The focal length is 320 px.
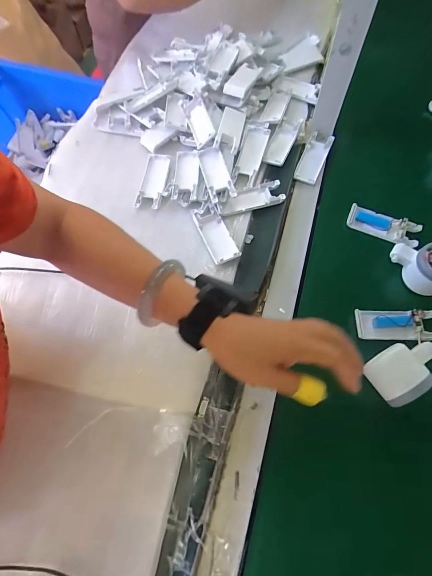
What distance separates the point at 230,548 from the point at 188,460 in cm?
9.5

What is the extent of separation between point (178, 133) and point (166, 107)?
5.8 cm

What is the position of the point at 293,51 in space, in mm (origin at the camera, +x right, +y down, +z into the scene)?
(167, -509, 696)

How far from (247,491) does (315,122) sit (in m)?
0.57

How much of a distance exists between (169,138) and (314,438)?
0.53 meters

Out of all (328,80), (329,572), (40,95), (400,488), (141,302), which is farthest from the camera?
(40,95)

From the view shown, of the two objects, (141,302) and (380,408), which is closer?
(141,302)

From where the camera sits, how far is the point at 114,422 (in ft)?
1.28

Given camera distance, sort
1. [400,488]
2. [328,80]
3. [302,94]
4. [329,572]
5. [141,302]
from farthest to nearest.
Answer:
1. [302,94]
2. [328,80]
3. [400,488]
4. [329,572]
5. [141,302]

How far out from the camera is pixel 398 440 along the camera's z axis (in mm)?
449

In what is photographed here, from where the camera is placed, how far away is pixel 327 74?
515 mm

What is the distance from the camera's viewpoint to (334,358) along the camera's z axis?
0.976 feet

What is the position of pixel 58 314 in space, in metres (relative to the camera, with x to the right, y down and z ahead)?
(-0.219, 0.037, 0.450)

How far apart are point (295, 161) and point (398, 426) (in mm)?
437

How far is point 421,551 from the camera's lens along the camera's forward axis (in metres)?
0.39

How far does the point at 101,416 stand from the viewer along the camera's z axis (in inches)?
15.52

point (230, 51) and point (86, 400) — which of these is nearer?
point (86, 400)

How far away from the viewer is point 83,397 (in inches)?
15.74

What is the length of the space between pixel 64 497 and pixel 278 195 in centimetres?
48.9

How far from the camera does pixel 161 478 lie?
366 mm

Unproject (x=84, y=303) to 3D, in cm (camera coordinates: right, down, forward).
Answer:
(-18.2, 2.1, 44.8)

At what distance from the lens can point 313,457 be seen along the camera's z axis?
1.497ft

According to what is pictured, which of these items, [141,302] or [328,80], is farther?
[328,80]
